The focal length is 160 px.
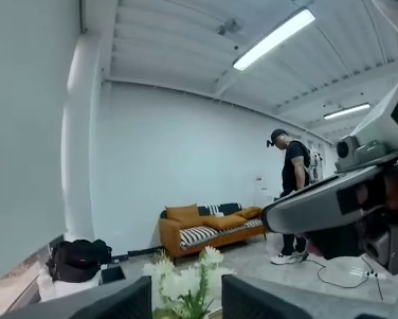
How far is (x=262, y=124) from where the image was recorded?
384.8 centimetres

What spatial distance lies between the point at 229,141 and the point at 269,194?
53.10 inches

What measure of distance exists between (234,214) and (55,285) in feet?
7.80

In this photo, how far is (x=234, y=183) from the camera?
311.5 cm

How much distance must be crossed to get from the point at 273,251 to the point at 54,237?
109.40 inches

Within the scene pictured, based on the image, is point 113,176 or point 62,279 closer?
point 62,279

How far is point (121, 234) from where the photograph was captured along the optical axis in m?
2.01

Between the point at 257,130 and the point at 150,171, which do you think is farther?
the point at 257,130

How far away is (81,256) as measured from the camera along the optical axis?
2.151 feet

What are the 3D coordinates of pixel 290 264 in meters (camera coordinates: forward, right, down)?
(1.759, 1.328, 1.380)

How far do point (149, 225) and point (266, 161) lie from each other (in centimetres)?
290.4

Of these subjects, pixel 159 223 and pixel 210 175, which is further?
pixel 210 175

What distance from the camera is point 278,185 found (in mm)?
3735

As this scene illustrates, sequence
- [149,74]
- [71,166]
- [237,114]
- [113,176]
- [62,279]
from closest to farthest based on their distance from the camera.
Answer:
[62,279], [71,166], [113,176], [149,74], [237,114]

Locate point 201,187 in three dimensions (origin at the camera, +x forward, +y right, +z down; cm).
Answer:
(277.7, 5.0, 48.0)

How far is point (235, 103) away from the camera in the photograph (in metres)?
3.39

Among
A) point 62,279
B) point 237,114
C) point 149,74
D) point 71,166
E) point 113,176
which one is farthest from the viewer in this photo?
point 237,114

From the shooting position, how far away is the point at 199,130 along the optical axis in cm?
298.8

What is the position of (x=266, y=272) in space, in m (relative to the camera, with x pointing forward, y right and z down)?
(1.599, 0.886, 1.364)

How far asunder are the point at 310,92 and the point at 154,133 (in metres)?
3.48

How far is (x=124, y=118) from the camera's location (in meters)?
2.43

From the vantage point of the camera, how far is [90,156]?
3.966 feet

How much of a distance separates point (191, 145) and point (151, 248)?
6.122ft
